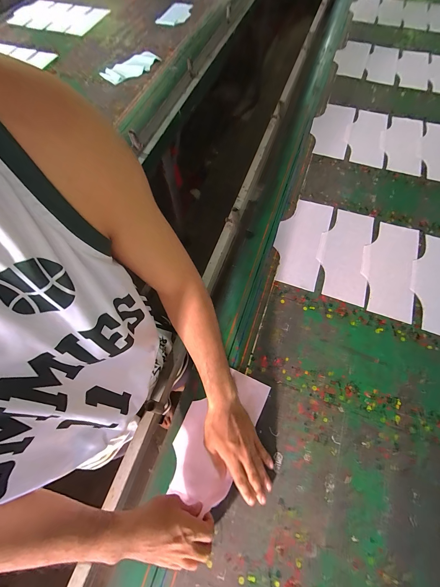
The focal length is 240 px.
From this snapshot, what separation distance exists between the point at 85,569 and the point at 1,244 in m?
0.585

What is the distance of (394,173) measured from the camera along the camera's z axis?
2.577 feet

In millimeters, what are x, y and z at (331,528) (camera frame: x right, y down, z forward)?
(198, 419, 433)

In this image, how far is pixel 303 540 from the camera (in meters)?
0.427

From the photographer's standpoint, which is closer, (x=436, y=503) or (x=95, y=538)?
(x=95, y=538)

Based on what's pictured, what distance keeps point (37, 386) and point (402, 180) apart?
103.2 centimetres

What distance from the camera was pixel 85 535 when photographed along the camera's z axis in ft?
1.090

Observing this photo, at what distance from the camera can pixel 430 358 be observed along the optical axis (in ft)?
1.806

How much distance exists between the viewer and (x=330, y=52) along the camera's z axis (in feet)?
3.354

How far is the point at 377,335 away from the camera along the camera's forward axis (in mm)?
574

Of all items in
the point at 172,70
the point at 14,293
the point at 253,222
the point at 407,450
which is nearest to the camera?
the point at 14,293

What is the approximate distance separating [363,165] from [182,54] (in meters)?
0.931

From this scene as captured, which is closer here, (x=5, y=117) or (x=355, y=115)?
(x=5, y=117)

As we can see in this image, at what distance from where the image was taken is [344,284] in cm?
62.7

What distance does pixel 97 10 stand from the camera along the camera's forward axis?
131.7 cm

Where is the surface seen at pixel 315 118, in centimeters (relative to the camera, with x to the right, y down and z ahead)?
(35.6, -65.1, 90.3)

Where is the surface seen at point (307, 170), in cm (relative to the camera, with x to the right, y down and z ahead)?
(29.3, -41.2, 81.1)

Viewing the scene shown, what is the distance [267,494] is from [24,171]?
1.895ft

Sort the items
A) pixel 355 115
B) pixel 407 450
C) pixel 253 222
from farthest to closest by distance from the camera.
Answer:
pixel 355 115 → pixel 253 222 → pixel 407 450

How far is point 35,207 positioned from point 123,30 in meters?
1.619

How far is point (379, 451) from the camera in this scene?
18.89 inches

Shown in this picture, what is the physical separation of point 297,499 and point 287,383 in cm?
20.2

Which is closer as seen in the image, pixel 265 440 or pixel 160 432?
pixel 265 440
